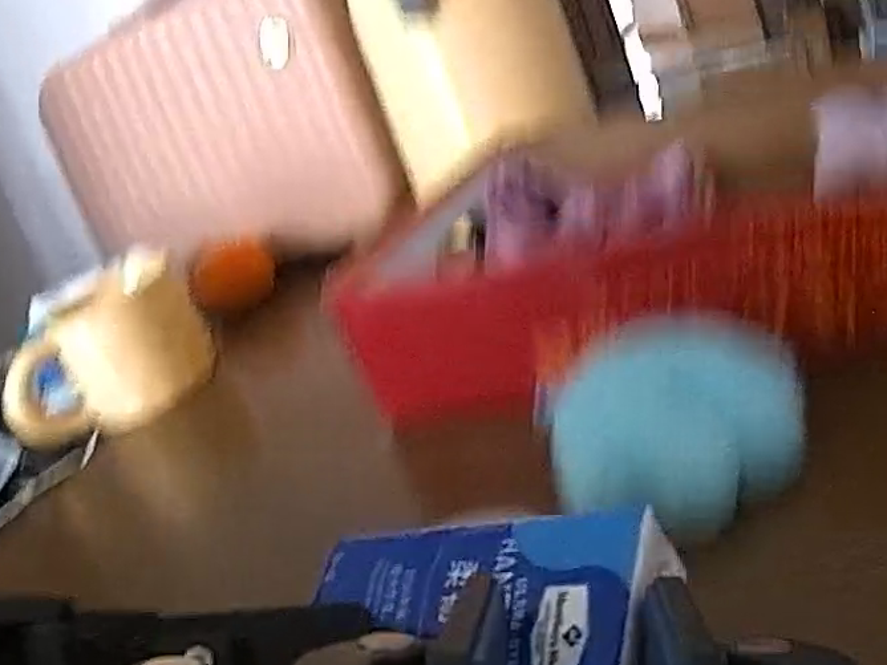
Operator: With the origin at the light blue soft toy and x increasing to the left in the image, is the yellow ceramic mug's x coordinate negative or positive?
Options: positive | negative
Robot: positive
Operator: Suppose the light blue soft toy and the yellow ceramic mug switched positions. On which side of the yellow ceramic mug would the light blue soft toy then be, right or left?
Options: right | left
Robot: left
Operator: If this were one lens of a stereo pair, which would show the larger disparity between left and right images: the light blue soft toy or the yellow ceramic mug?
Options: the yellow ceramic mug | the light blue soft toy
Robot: the light blue soft toy
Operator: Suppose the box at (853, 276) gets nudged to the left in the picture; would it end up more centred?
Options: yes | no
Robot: yes
